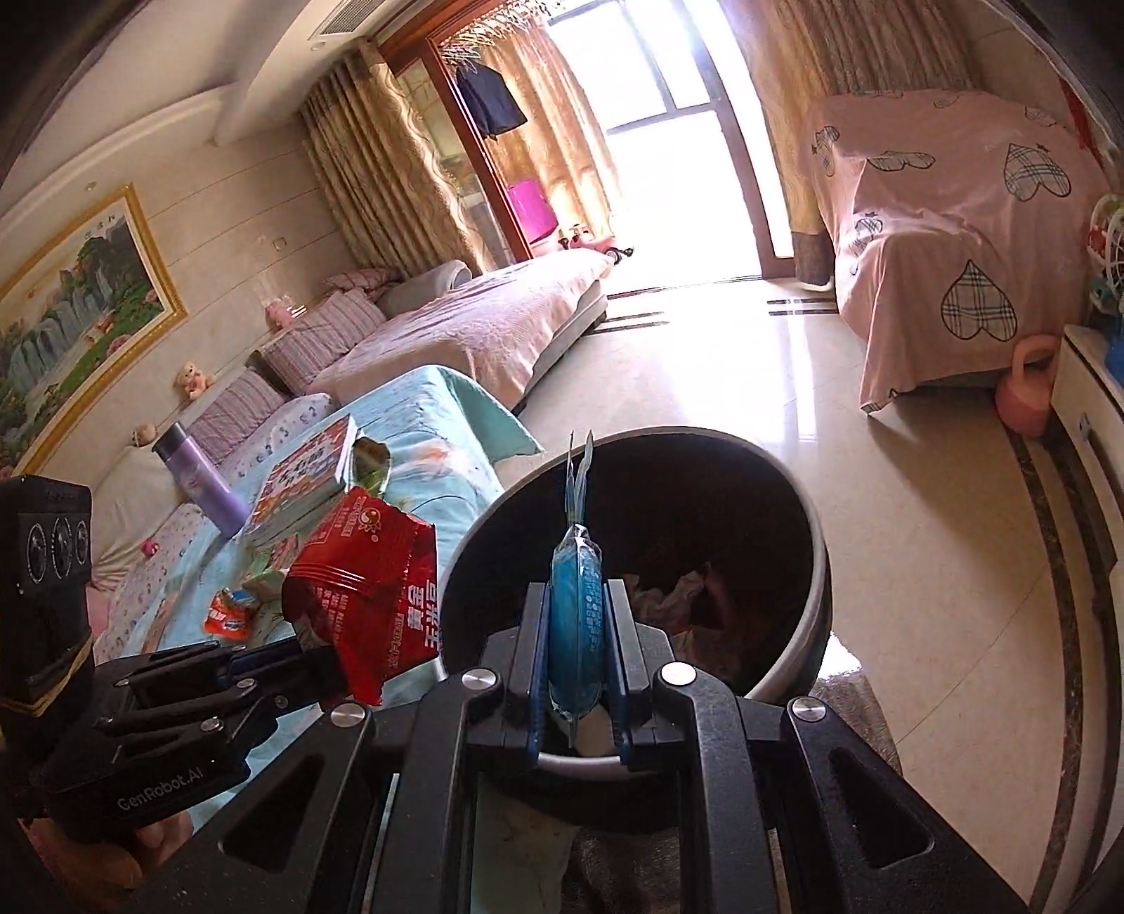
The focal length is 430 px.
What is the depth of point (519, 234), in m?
2.17
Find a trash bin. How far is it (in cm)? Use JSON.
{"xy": [673, 499], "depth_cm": 28.4}
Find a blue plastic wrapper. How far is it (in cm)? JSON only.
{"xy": [575, 649], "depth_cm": 9.9}
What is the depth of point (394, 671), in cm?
12.6
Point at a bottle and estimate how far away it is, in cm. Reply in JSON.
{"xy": [224, 515], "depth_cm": 50.0}
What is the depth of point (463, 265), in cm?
214.8
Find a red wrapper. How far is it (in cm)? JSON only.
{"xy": [360, 585], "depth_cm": 12.9}
